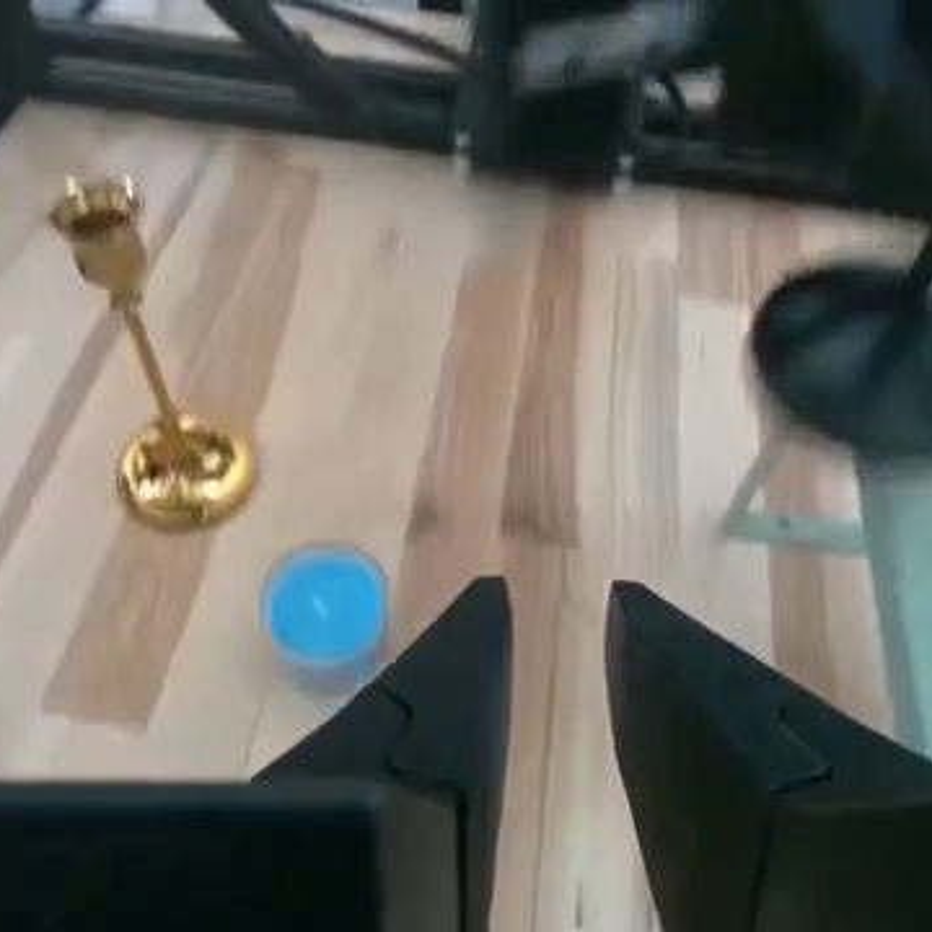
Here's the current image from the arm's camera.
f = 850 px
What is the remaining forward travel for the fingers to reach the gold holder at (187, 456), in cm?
27.6 centimeters from the fingertips.
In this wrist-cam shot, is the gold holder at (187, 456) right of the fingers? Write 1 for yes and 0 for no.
0
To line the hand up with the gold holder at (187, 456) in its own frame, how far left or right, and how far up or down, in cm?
It's 15.0 centimeters to the left and 7.6 centimeters down in the gripper's frame.
